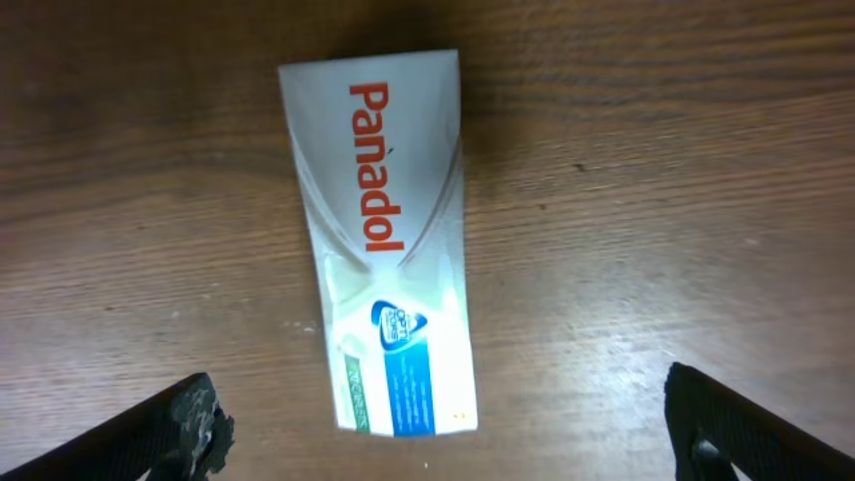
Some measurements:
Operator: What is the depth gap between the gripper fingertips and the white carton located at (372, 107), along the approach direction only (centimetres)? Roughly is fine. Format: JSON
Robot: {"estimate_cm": 5}
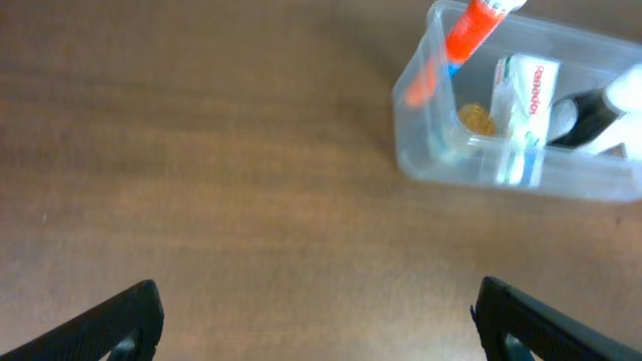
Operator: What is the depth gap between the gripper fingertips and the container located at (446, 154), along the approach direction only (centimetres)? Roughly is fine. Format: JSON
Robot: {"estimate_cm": 17}
